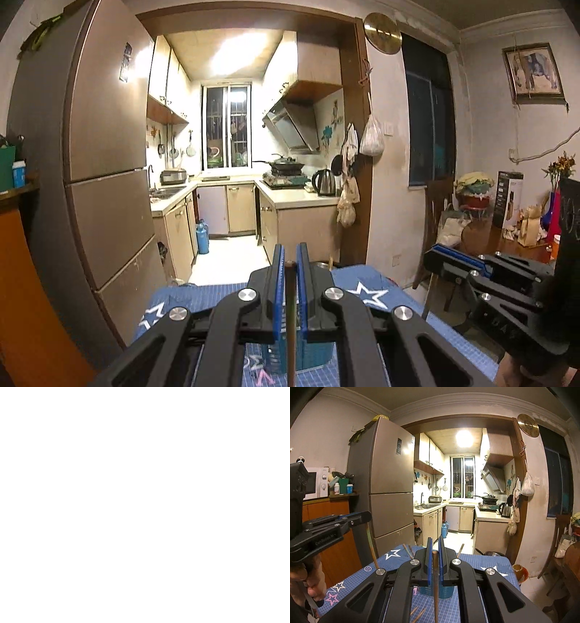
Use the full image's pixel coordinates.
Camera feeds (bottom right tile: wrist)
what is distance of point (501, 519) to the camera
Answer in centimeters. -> Around 129.2 centimeters.
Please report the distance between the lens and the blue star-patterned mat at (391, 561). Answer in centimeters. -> Around 56.7 centimeters.
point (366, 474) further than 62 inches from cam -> No.
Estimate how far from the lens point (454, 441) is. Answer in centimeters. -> Around 222.2 centimeters.
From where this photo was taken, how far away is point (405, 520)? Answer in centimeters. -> Around 113.4 centimeters.
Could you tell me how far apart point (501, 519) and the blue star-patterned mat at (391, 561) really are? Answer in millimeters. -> Around 1355 millimeters.
